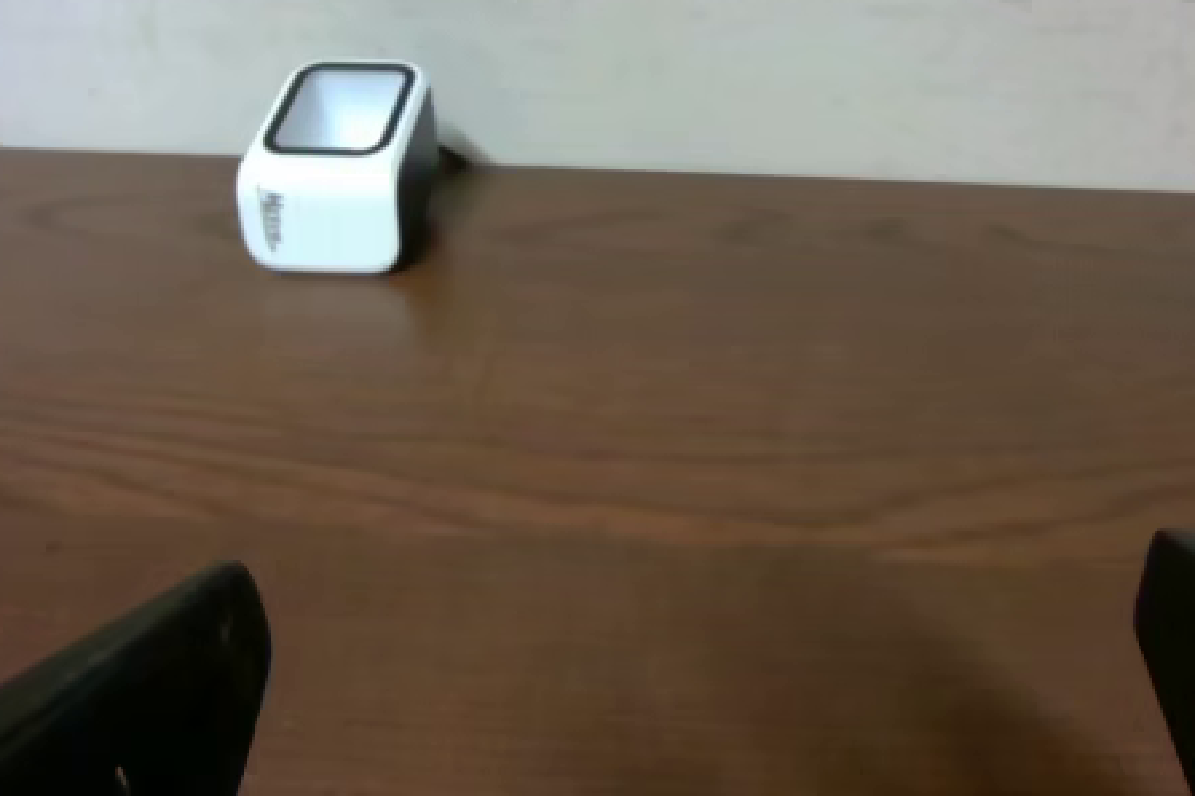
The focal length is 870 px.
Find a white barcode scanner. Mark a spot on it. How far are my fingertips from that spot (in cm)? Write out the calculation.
Where the fingertips would meet: pixel (679, 629), depth ≈ 9.5 cm
White barcode scanner: pixel (341, 164), depth ≈ 46.0 cm
Forward = object depth - fingertip depth = 46.0 - 9.5 = 36.5 cm
Right of the fingertips ≈ -18.0 cm
Down from the fingertips ≈ -11.2 cm
Total distance = √(forward² + right² + down²) = √(36.5² + (-18.0)² + (-11.2)²) = 42.2 cm
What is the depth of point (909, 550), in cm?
32.1
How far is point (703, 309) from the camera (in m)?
0.463
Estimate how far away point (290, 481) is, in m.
0.349
